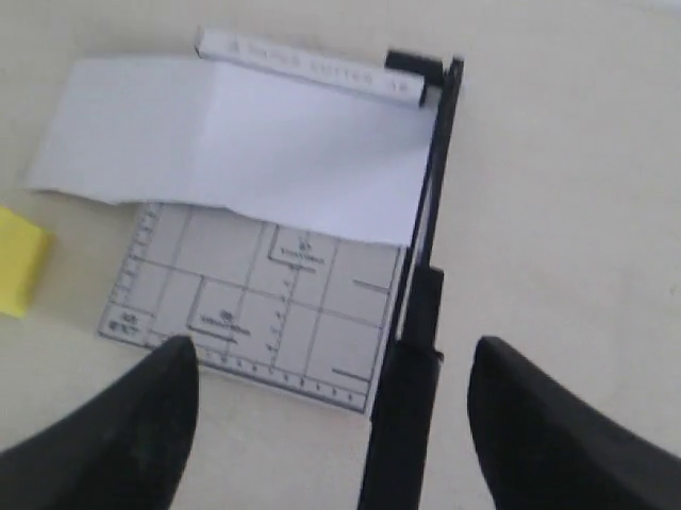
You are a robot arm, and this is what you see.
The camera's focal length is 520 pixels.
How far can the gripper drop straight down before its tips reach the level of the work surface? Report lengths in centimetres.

~25.2 centimetres

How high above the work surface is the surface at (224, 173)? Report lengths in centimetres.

~4.3 centimetres

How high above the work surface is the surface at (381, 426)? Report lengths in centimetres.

~16.1 centimetres

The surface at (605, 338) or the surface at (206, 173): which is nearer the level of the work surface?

The surface at (605, 338)

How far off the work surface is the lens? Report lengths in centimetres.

~37.7 centimetres

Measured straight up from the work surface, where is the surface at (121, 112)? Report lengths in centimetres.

~3.3 centimetres

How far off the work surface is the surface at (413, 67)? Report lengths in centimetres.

~4.1 centimetres

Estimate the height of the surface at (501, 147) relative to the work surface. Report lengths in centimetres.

~0.0 centimetres

